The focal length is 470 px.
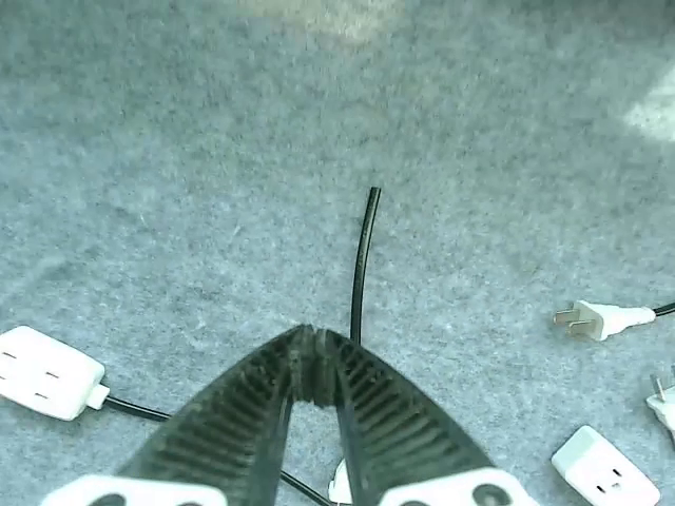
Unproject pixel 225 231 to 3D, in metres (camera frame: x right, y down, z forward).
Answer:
(-0.066, -0.012, 0.250)

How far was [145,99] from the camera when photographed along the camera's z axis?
0.244m

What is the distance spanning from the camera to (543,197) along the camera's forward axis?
256 mm

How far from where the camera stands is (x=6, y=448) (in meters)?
0.254

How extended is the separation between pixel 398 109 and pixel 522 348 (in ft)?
0.478

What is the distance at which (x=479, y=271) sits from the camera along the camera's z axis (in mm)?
257

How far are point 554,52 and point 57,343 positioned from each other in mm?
294

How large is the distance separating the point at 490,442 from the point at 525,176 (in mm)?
146

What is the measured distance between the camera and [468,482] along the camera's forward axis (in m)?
0.075

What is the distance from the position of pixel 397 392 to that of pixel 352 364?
0.043 feet

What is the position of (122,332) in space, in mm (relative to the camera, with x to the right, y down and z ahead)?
(-120, 41, 253)

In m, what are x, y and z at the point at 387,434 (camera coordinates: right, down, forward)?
(0.007, 0.034, 0.090)

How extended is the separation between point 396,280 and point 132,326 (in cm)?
14.2

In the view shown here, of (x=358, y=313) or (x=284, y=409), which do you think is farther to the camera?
(x=358, y=313)

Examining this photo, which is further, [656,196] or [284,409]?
[656,196]

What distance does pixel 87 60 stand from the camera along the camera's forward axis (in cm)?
24.2

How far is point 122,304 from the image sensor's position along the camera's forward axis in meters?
0.251

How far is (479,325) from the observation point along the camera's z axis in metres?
0.259

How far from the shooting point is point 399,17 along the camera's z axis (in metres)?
0.246

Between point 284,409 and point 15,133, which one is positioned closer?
point 284,409

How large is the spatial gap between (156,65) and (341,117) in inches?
3.82
